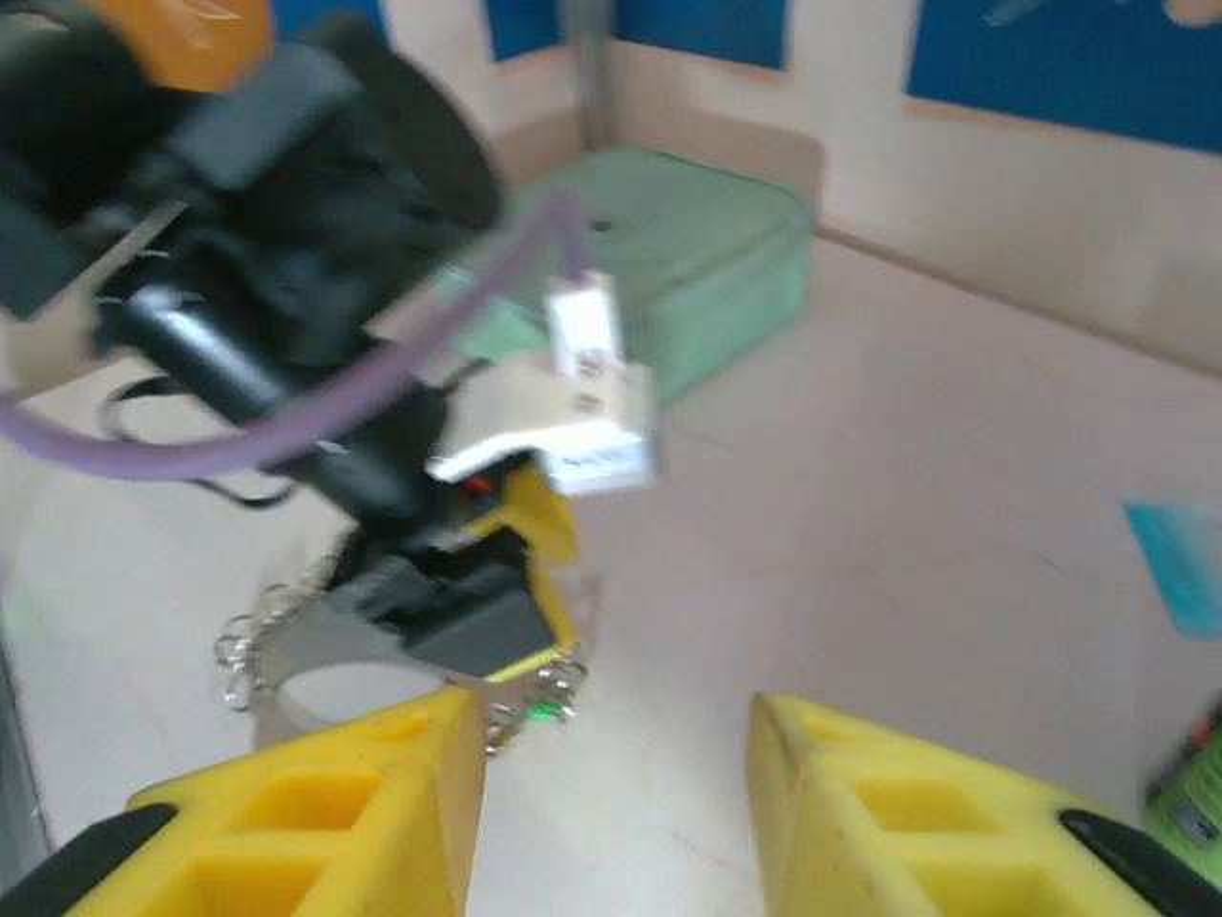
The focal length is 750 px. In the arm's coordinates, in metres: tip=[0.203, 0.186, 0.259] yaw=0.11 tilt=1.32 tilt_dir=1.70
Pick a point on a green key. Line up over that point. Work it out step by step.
Green key: at (550, 711)
Going straight down, the gripper lands: below the picture
Offset right in the picture ≈ -0.052 m
Offset up in the picture ≈ 0.147 m
Picture right, in the arm's axes = (cos(yaw), sin(yaw)) = (cos(0.11), sin(0.11)) = (0.994, 0.110)
Picture up, in the arm's axes = (-sin(yaw), cos(yaw)) = (-0.110, 0.994)
Move = offset right · picture right + offset up · picture up = -0.052 · (0.994, 0.110) + 0.147 · (-0.110, 0.994) = (-0.068, 0.140) m
New position = tip + move = (0.203, 0.186) + (-0.068, 0.140) = (0.135, 0.326) m
Distance to move = √((-0.068)² + 0.140²) = 0.156 m
Lined up before moving (within 0.02 m)? 0.156 ≥ 0.02, so no
